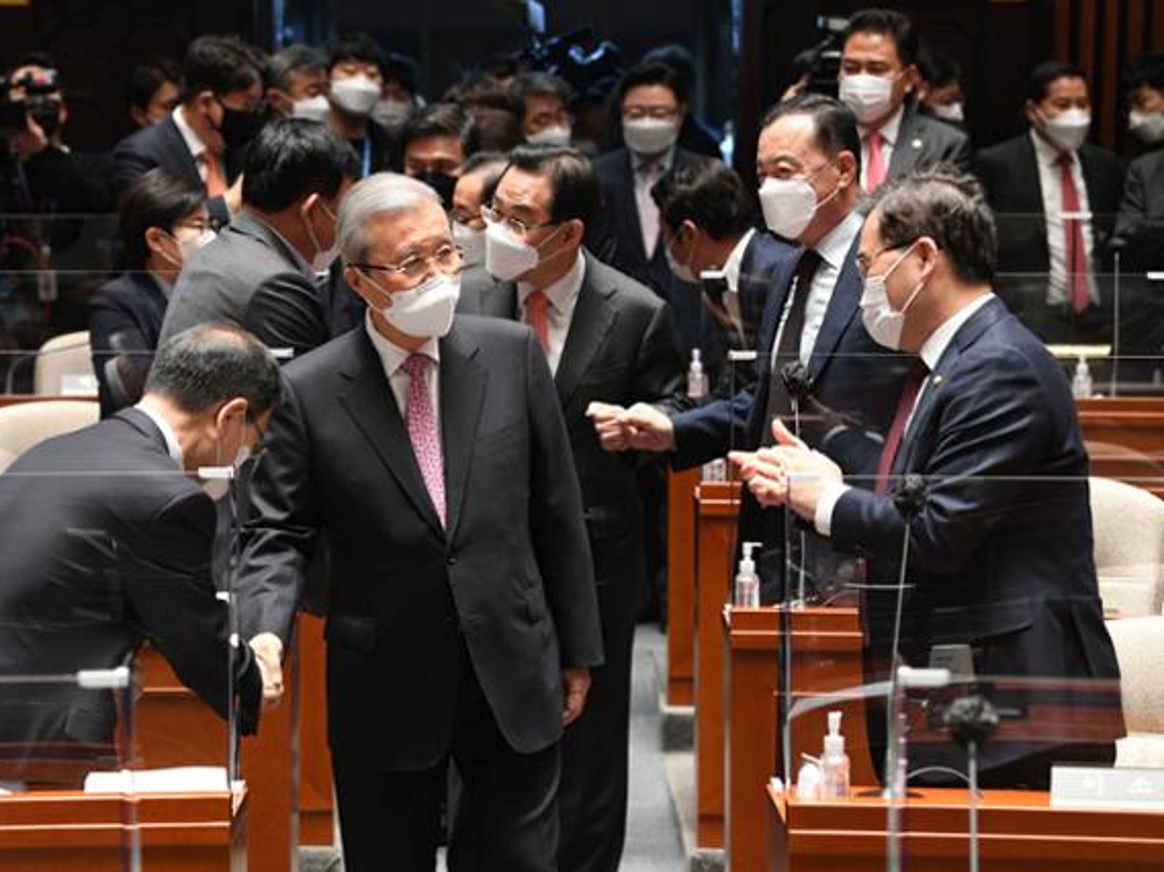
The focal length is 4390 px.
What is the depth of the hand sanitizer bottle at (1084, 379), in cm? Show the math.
Edges: (1081, 355), (1083, 399)
Physical size ≈ 11.2 cm
Size in the image = √((1083 - 1081)² + (399 - 355)²) = 44 px
Distance = focal length · physical size / size in the image = 4390 · 11.2 / 44 = 1117.5 cm
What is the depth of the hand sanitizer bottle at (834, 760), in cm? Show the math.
Edges: (834, 710), (836, 798)
Physical size ≈ 12.6 cm
Size in the image = √((836 - 834)² + (798 - 710)²) = 88 px
Distance = focal length · physical size / size in the image = 4390 · 12.6 / 88 = 628.6 cm
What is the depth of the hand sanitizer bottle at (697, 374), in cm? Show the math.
Edges: (697, 348), (697, 400)
Physical size ≈ 13.8 cm
Size in the image = 400 - 348 = 52 px
Distance = focal length · physical size / size in the image = 4390 · 13.8 / 52 = 1165.0 cm
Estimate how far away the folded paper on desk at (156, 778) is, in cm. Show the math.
Edges: (84, 781), (227, 778)
Physical size ≈ 19.8 cm
Size in the image = √((227 - 84)² + (781 - 778)²) = 143 px
Distance = focal length · physical size / size in the image = 4390 · 19.8 / 143 = 607.8 cm
